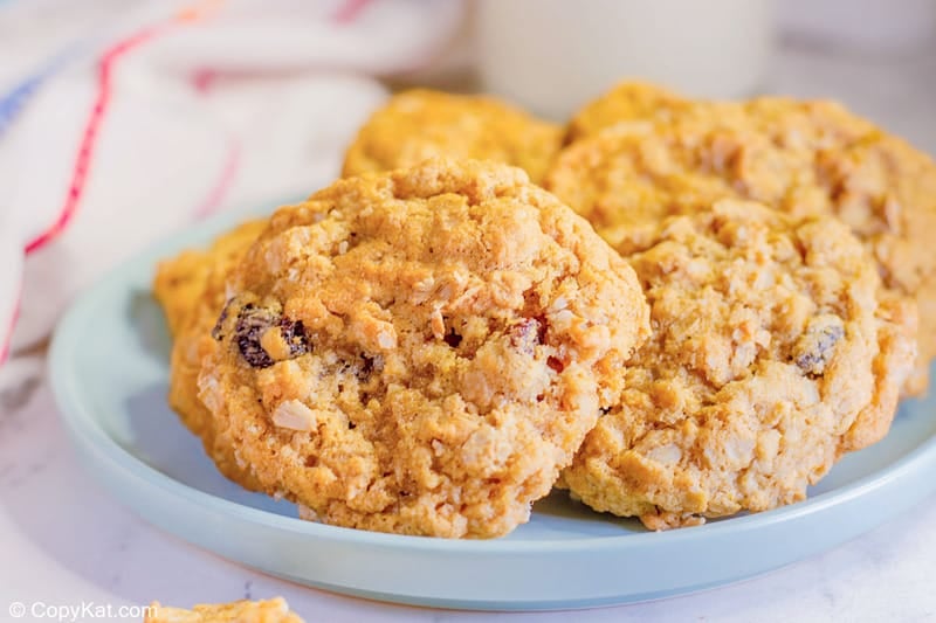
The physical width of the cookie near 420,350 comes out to 75mm.
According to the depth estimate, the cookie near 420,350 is 300mm from the camera.
